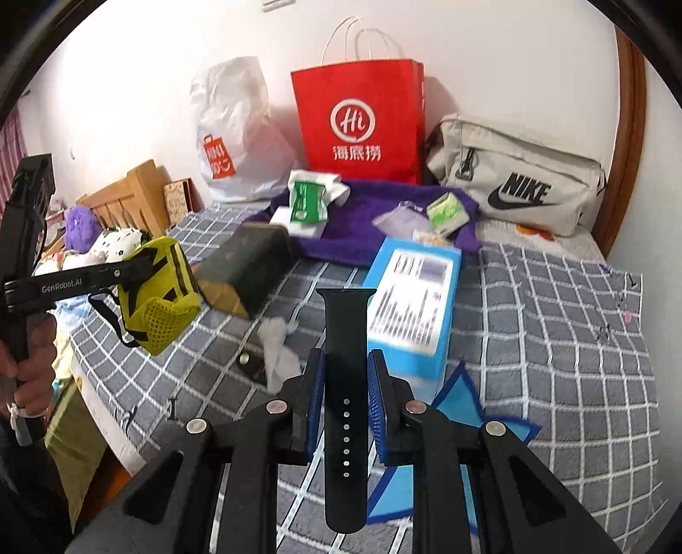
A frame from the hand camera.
Measure how much further back pixel (488, 188) is relative to pixel (495, 352).
Options: 5.9in | 8.2in
Answer: 5.9in
Measure how much further back pixel (192, 170) is relative to pixel (268, 274).
Options: 10.2in | 44.6in | 16.7in | 27.3in
Answer: 16.7in
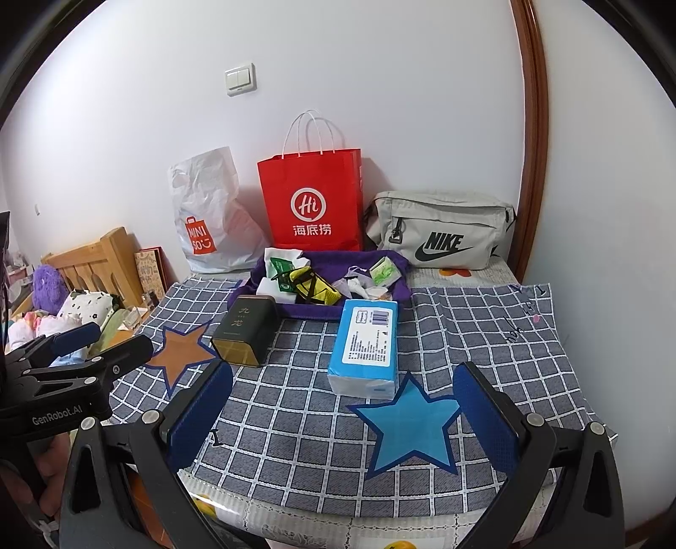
Measure how much further back pixel (334, 95) is relative to pixel (238, 441).
Options: 36.9in | 9.4in | 18.6in
Answer: 9.4in
